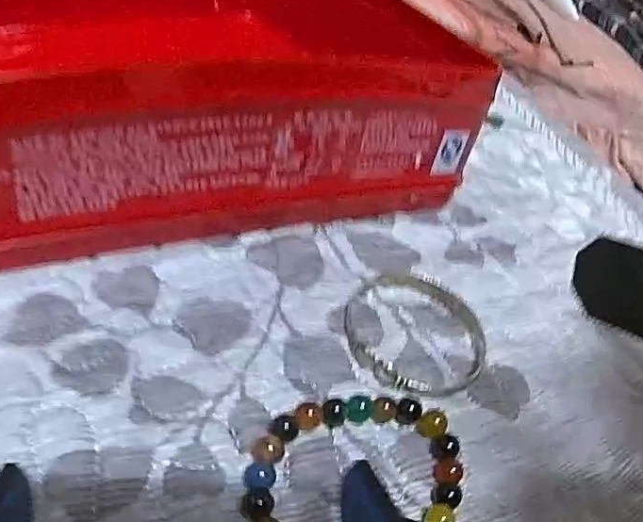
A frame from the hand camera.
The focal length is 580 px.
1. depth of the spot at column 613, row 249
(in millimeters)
115 mm
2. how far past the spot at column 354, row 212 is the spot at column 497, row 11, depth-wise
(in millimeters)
639 mm
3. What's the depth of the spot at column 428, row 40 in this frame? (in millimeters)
258 mm
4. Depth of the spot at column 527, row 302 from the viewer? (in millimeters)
221 mm
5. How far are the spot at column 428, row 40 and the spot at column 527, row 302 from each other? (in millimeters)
126 mm
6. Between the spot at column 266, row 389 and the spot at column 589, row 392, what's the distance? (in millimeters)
122 mm
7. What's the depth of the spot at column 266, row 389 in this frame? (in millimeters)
158 mm
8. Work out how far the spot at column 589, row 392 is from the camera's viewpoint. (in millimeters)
194 mm
